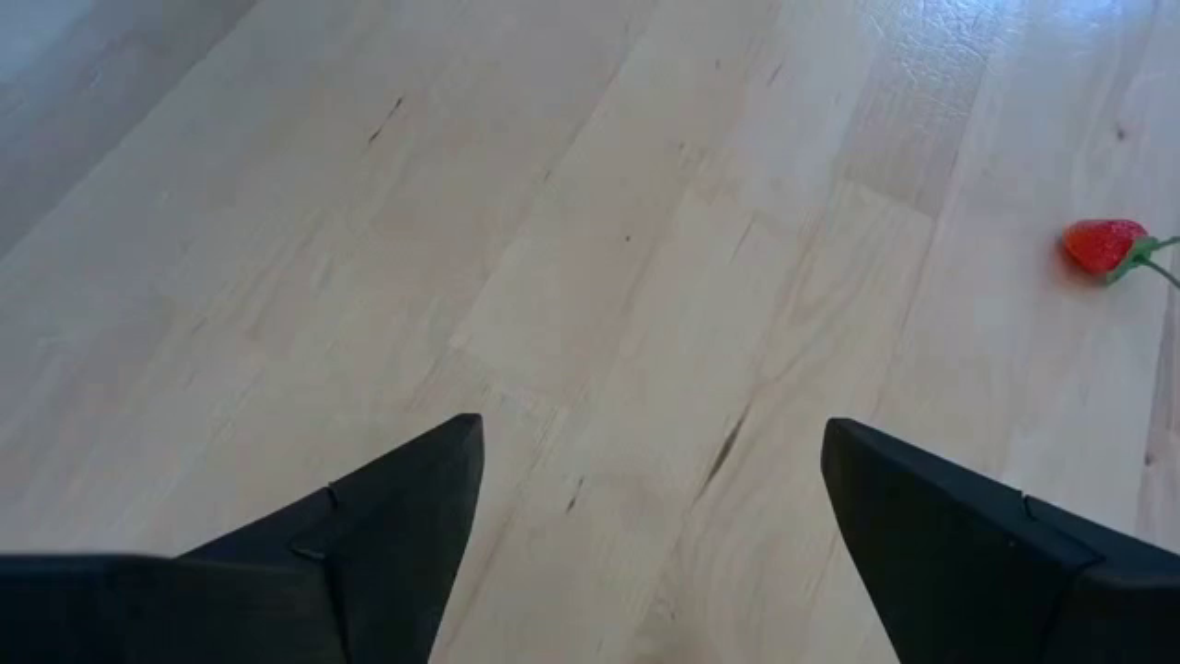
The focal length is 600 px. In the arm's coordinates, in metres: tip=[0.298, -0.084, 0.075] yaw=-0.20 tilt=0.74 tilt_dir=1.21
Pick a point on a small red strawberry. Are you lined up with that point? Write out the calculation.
Small red strawberry: at (1112, 246)
Spot straight below the gripper: (590, 498)
Error right in the picture: about 0.196 m
Error up in the picture: about 0.092 m
Picture right, in the arm's axes = (cos(yaw), sin(yaw)) = (cos(-0.20), sin(-0.20)) = (0.980, -0.199)
Picture up, in the arm's axes = (-sin(yaw), cos(yaw)) = (0.199, 0.980)
Move = error right * picture right + error up * picture up = 0.196 * (0.980, -0.199) + 0.092 * (0.199, 0.980) = (0.210, 0.051) m
Target = tip + move = (0.298, -0.084) + (0.210, 0.051) = (0.508, -0.033) m
Distance to move = sqrt(0.210^2 + 0.051^2) = 0.216 m
Lined up (within 0.02 m)? 0.216 >= 0.02, so no
